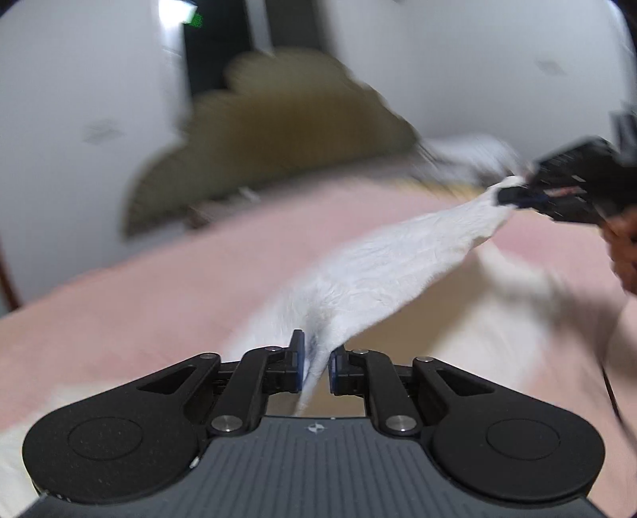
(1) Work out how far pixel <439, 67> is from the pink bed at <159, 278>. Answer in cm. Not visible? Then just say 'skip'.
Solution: Close to 217 centimetres.
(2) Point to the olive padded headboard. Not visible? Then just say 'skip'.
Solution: <279, 131>
